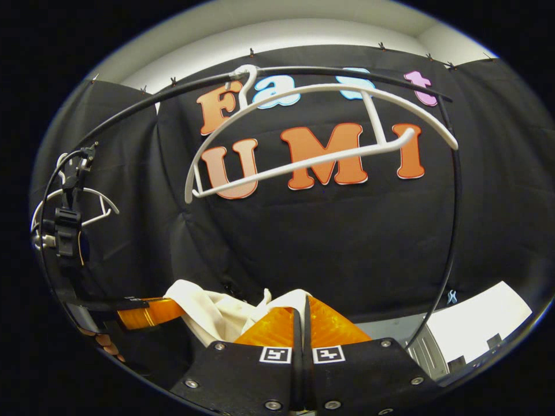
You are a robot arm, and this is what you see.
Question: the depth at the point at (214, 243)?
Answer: approx. 1.048 metres

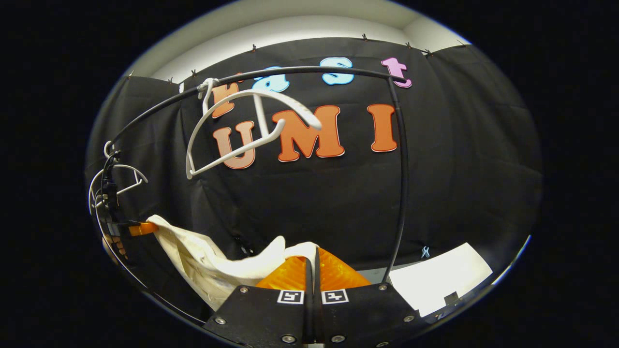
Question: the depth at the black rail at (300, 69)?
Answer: approx. 0.234 metres

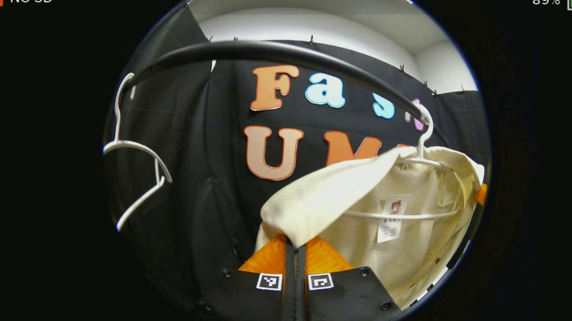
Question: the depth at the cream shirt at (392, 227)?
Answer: approx. 0.166 metres

